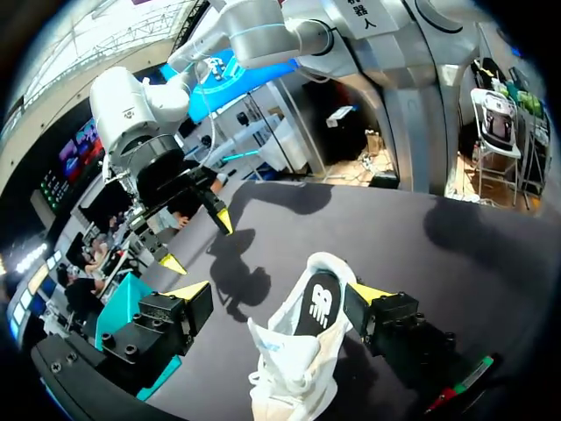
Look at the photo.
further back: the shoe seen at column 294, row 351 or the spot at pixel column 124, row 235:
The spot at pixel column 124, row 235.
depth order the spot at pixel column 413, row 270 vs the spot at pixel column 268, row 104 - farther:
The spot at pixel column 268, row 104.
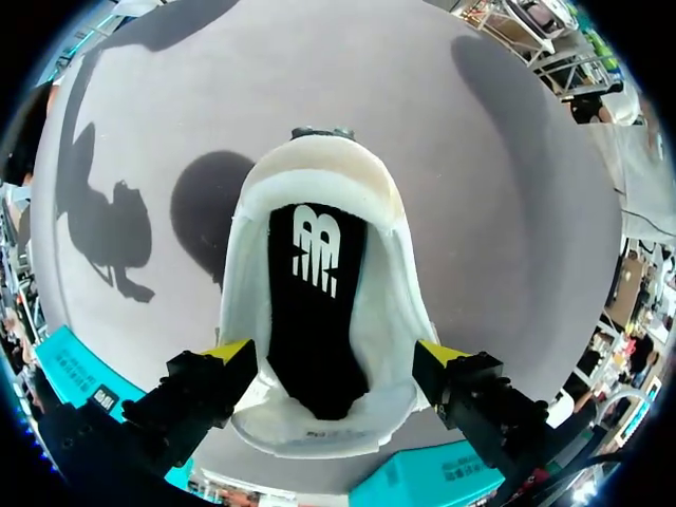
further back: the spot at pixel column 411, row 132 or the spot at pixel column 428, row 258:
The spot at pixel column 428, row 258.
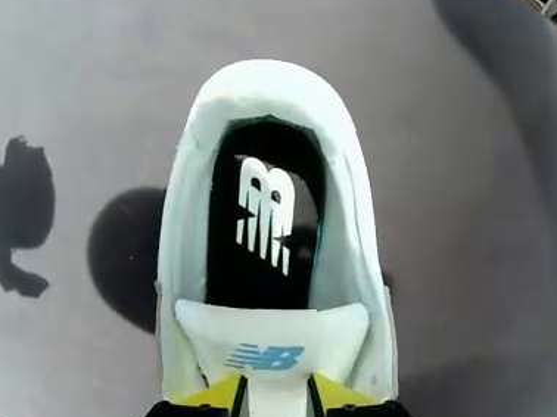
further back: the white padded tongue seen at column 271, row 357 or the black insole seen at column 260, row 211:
The black insole.
